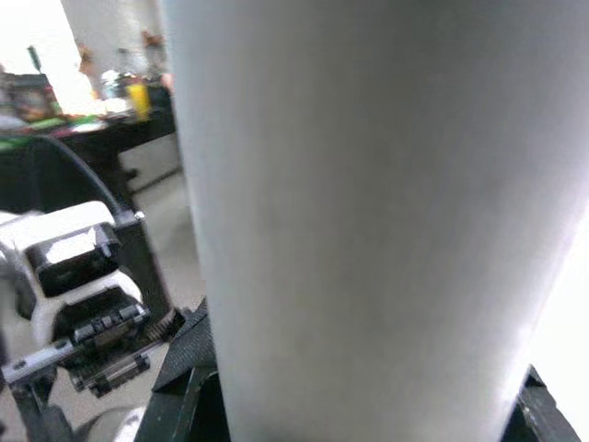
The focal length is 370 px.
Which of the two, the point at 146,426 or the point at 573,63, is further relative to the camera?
the point at 146,426

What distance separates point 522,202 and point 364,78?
2.3cm

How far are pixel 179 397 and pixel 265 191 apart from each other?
4.2cm

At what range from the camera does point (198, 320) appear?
8.0cm

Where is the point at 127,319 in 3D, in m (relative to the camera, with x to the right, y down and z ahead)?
(-0.100, 0.061, 0.219)

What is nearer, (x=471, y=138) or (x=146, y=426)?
(x=471, y=138)

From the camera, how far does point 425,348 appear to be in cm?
4.8

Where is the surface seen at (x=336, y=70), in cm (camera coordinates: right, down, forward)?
(0.4, -1.5, 3.8)

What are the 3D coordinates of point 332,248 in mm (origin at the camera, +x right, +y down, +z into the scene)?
(5, 4, 44)

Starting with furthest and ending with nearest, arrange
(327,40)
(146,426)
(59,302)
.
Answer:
(59,302), (146,426), (327,40)

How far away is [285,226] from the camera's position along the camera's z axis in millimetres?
45

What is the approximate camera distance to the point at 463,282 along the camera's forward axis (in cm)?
4.4

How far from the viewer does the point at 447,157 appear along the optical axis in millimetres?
40

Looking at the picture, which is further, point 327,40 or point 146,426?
point 146,426

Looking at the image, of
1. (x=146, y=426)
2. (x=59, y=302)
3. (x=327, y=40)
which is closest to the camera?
(x=327, y=40)

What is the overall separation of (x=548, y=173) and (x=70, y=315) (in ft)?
0.78

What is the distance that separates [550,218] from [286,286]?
3.3cm

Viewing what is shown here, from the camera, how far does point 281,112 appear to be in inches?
1.64

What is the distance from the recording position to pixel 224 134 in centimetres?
4.6

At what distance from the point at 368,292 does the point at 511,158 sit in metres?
0.02

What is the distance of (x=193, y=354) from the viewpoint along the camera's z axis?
70 millimetres

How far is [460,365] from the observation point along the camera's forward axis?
5.0cm
